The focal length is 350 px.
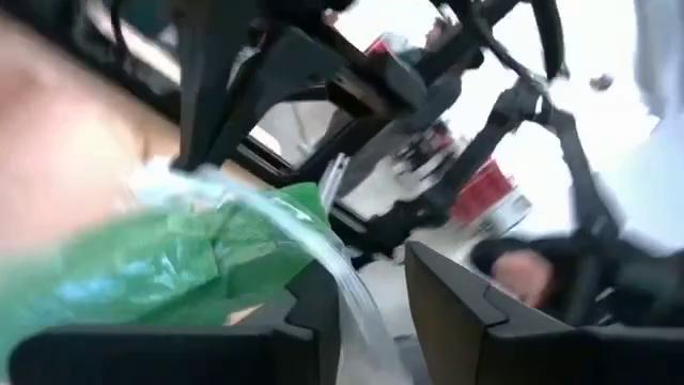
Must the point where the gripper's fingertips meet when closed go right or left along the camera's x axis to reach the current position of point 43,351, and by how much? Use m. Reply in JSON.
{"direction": "left", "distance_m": 0.041}

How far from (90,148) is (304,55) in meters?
0.25

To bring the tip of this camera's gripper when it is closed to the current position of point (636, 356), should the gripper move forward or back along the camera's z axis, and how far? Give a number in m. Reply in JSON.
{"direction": "back", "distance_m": 0.075}

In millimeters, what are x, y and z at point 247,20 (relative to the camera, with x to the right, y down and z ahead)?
(-37, -67, 133)

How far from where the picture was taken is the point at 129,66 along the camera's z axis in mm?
384

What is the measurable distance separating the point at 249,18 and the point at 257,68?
0.063 ft

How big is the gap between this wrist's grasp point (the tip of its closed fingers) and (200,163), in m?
0.09

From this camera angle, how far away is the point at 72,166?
10.49 inches

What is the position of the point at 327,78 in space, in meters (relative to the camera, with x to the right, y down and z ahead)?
(-0.008, -0.055, 0.164)

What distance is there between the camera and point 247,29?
13.5 cm

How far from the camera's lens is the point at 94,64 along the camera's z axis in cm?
36.2

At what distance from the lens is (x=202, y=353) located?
35mm

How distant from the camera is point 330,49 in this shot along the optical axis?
6.09 inches

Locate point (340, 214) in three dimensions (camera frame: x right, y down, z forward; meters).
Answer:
(-0.007, 0.035, 0.637)

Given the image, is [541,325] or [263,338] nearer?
[263,338]

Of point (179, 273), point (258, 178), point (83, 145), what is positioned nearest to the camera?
point (179, 273)

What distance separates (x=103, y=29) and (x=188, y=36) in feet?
1.13

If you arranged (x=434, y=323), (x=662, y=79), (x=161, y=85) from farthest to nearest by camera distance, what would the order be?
(x=662, y=79) > (x=161, y=85) > (x=434, y=323)

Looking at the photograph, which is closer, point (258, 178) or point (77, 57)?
point (77, 57)

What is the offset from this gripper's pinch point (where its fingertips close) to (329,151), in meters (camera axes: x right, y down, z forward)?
(-0.032, -0.085, 0.409)

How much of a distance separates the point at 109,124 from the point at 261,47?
0.27 m

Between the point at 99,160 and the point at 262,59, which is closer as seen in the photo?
the point at 262,59

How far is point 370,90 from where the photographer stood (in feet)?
0.58

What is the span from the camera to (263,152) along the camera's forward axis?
0.52m

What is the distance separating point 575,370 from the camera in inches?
1.56

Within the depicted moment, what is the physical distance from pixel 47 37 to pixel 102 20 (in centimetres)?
6.3

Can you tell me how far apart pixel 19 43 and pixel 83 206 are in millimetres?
179
